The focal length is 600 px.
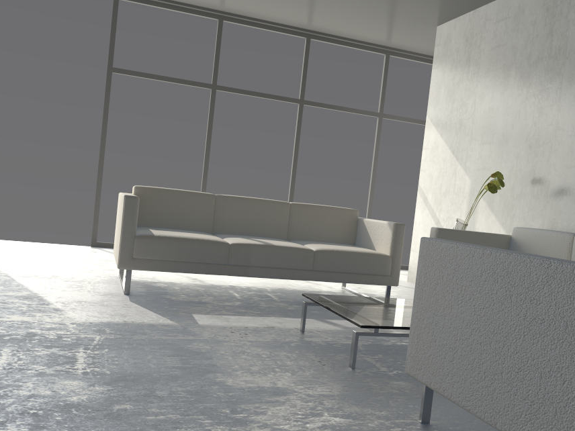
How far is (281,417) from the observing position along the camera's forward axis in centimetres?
181

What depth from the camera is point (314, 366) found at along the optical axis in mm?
2418

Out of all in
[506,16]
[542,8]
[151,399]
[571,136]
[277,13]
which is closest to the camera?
[151,399]

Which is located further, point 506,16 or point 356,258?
point 506,16

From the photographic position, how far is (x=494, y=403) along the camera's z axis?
145 centimetres

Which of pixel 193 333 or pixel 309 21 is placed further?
pixel 309 21

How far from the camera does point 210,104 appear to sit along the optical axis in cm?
619

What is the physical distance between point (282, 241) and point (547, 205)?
1873 millimetres

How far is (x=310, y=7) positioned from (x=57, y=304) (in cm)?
381

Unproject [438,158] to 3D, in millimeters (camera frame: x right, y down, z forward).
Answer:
(1406, -535, 5537)

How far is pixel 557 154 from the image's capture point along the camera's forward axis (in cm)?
409

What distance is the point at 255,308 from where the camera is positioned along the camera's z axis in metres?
3.56

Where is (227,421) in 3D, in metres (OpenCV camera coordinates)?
(-0.18, 0.60, 1.73)

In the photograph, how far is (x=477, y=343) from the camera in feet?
5.04

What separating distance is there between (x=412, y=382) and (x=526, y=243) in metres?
2.02

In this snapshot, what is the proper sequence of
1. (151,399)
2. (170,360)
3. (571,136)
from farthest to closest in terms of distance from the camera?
(571,136) → (170,360) → (151,399)

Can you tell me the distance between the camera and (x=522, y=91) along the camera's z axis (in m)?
4.50

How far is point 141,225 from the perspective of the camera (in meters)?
4.14

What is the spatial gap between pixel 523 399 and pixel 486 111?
3.93m

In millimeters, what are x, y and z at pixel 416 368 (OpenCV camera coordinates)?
(396, 468, 1803)

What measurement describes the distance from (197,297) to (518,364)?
8.49 feet

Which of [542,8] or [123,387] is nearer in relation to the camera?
[123,387]

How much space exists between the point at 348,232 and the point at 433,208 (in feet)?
4.22
